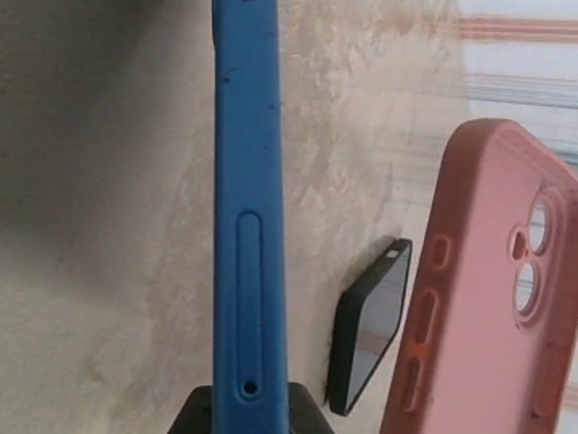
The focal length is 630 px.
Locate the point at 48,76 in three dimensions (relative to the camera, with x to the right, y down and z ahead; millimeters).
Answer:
(-45, -27, 114)

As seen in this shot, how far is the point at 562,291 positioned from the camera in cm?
18.9

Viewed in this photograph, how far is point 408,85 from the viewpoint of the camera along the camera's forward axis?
41.0cm

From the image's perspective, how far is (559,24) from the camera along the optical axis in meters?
0.527

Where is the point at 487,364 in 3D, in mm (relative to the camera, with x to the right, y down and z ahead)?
(50, 37, 164)

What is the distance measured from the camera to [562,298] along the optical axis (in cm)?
18.9

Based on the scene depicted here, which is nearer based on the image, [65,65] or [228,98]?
[228,98]

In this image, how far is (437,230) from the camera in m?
0.145

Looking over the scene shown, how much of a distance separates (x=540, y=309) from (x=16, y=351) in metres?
0.142

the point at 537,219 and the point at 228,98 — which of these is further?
the point at 537,219

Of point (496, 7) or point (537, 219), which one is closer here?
point (537, 219)

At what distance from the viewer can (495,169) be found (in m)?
0.151

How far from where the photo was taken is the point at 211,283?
0.194 m

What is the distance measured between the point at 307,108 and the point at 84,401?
144mm

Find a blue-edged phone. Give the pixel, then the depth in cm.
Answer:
[249,185], 7.4 cm

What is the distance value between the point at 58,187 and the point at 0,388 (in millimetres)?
41

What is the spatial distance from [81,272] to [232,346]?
0.076 meters

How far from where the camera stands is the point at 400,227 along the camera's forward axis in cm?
46.6
